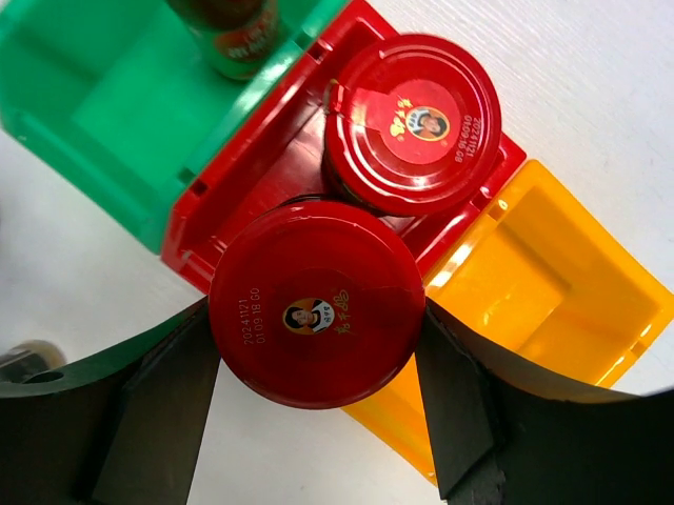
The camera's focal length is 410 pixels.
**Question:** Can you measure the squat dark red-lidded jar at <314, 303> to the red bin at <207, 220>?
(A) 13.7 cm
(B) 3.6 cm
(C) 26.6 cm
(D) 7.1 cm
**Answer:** (A)

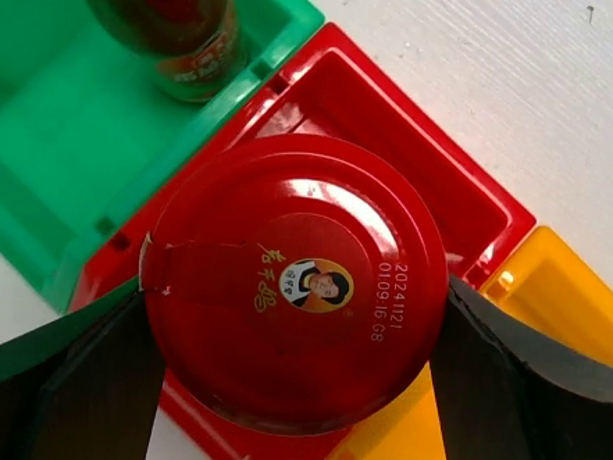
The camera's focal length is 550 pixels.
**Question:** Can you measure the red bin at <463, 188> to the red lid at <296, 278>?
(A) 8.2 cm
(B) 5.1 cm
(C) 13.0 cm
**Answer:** (C)

